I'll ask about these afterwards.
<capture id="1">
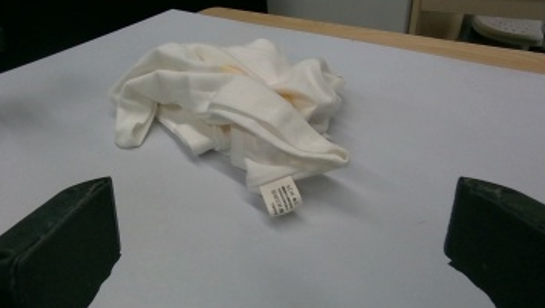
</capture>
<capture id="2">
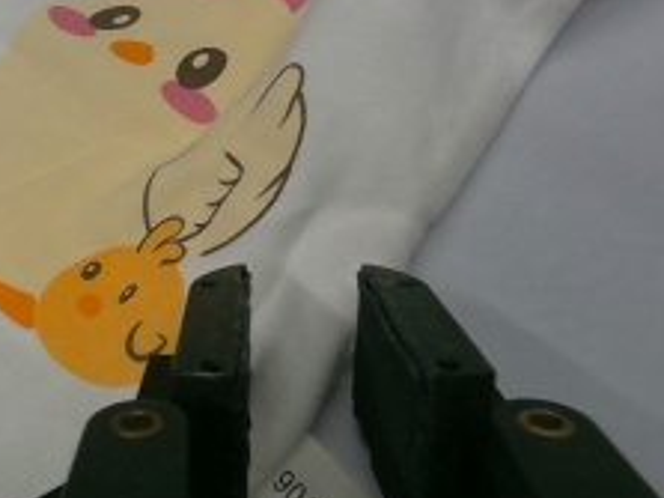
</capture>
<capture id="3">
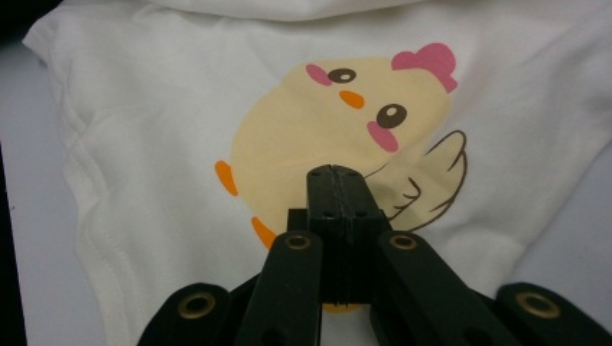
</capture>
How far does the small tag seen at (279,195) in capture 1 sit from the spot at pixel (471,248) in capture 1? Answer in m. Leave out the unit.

0.130

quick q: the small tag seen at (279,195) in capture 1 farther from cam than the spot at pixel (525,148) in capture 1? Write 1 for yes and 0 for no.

0

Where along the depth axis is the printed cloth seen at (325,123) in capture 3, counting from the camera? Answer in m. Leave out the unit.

0.128

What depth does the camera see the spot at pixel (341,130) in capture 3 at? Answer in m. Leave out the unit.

0.125

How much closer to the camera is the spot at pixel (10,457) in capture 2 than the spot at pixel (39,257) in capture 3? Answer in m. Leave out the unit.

0.024

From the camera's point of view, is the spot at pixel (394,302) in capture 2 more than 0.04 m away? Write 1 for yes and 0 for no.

1

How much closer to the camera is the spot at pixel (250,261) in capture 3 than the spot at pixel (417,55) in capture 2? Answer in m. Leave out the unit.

0.032

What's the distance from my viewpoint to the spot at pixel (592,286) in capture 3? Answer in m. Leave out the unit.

0.088

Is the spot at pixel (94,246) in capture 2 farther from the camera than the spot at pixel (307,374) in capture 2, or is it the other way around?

spot at pixel (94,246) in capture 2

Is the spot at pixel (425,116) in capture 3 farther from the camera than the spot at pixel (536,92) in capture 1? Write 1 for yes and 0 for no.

0

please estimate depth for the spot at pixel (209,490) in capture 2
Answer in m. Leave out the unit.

0.072

